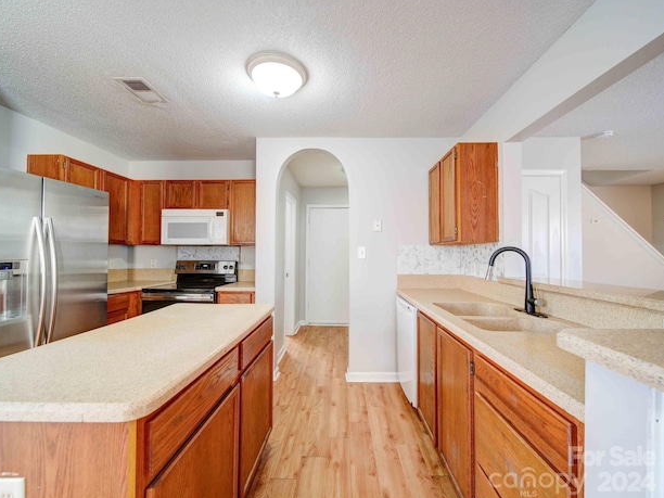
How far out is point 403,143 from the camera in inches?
105

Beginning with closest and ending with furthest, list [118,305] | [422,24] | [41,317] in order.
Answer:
1. [422,24]
2. [41,317]
3. [118,305]

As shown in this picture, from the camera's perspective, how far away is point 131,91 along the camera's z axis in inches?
75.7

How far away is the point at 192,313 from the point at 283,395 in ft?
4.27

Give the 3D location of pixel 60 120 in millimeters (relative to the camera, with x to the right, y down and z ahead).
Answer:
(-2396, -1130, 2398)

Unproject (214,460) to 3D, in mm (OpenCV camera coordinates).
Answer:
(-402, 723, 924)

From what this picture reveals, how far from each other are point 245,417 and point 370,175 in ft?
7.29

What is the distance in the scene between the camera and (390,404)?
86.6 inches

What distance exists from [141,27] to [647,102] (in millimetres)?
3375

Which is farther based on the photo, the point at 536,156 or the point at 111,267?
the point at 111,267

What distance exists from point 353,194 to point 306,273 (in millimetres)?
2155

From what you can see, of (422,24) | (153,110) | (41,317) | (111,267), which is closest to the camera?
(422,24)

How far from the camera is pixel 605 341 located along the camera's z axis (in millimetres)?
503

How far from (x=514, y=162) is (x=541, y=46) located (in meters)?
0.71

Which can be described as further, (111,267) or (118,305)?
(111,267)

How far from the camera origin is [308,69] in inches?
66.1

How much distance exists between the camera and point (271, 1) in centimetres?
123

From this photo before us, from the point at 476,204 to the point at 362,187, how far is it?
1055 millimetres

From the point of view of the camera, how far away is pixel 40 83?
1854 millimetres

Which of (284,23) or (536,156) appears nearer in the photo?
(284,23)

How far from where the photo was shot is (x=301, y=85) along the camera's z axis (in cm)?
174

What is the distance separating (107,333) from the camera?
42.3 inches

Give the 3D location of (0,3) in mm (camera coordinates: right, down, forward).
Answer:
(-1528, -1131, 1257)
